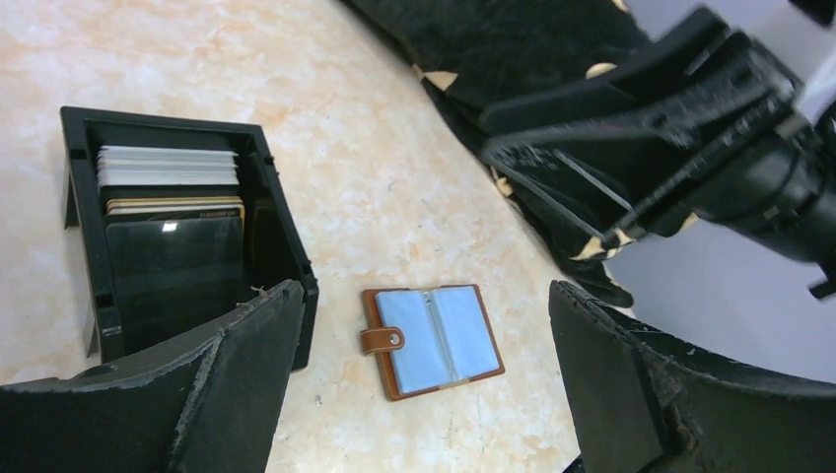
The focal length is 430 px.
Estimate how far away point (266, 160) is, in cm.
31.4
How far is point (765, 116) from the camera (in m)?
0.17
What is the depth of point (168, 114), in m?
0.37
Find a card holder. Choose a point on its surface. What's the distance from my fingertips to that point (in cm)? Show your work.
Where the fingertips would meet: at (424, 292), depth ≈ 14.9 cm
Card holder: at (428, 339), depth ≈ 41.5 cm
Forward = object depth - fingertip depth = 41.5 - 14.9 = 26.6 cm
Right of the fingertips ≈ 0.3 cm
Down from the fingertips ≈ 8.1 cm
Total distance = √(forward² + right² + down²) = √(26.6² + 0.3² + 8.1²) = 27.8 cm
